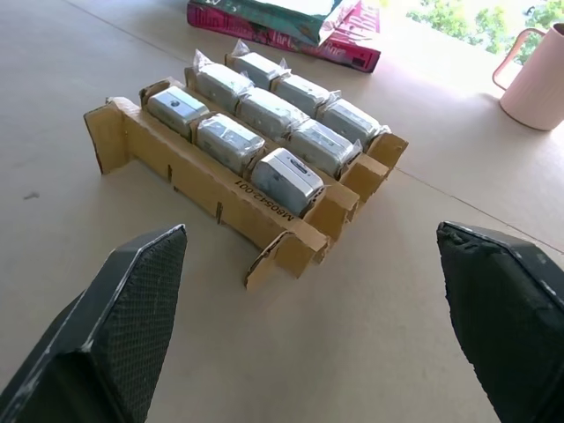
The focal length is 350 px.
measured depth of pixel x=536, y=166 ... 38 centimeters
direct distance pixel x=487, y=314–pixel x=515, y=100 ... 47 centimeters
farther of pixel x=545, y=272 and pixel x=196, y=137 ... pixel x=196, y=137
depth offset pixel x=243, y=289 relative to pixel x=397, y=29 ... -37 centimeters
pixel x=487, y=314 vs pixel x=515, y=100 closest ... pixel x=487, y=314
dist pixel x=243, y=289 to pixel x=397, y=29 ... 56 centimeters
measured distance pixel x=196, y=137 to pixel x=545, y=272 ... 21 centimeters
